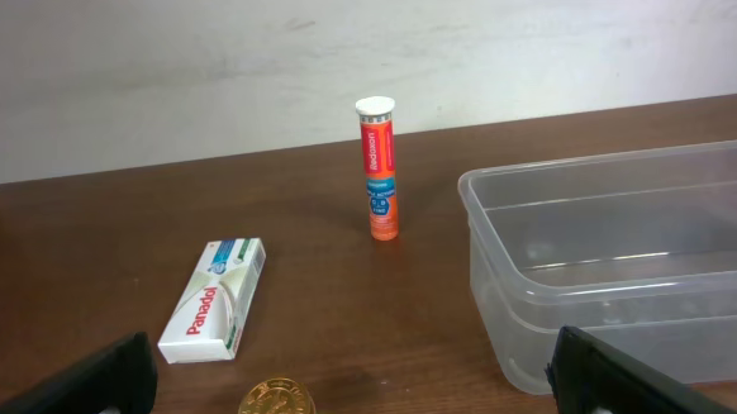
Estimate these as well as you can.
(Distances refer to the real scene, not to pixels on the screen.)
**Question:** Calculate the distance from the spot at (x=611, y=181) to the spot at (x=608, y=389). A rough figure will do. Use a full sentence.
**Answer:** The spot at (x=611, y=181) and the spot at (x=608, y=389) sit about 287mm from each other.

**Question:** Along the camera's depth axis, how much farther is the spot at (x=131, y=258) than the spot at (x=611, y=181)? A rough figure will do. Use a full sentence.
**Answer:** Measured from the camera, the spot at (x=131, y=258) sits behind the spot at (x=611, y=181) by 98mm.

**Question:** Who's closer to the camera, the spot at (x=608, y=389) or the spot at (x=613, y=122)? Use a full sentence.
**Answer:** Looking at the spot at (x=608, y=389) and the spot at (x=613, y=122), the camera sits closer to the spot at (x=608, y=389).

